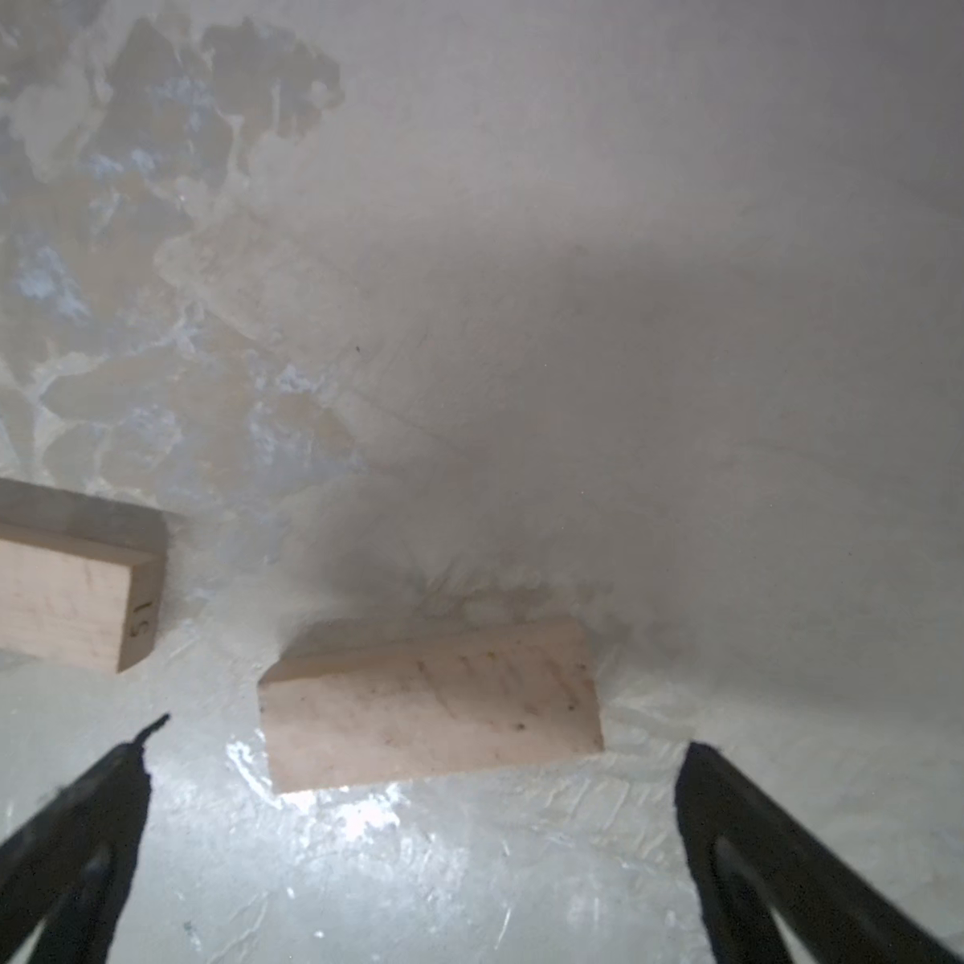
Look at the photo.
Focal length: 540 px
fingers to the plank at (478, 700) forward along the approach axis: 1.0 inches
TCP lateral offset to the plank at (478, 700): Right: 0.6 inches
